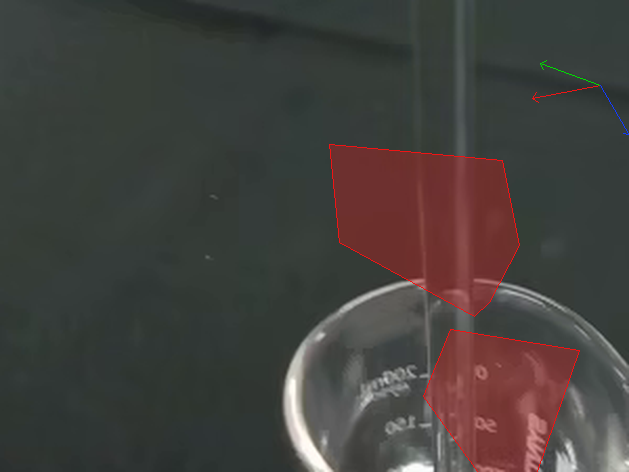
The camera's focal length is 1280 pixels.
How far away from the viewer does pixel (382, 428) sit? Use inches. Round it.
12 inches

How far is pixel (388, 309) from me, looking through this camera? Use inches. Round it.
11 inches

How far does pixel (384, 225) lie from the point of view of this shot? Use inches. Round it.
17 inches

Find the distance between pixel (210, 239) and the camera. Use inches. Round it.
17 inches

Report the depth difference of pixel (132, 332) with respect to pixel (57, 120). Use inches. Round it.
-4 inches

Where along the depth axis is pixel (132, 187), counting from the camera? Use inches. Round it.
18 inches

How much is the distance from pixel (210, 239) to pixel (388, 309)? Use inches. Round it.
7 inches

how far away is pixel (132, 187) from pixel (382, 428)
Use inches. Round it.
8 inches

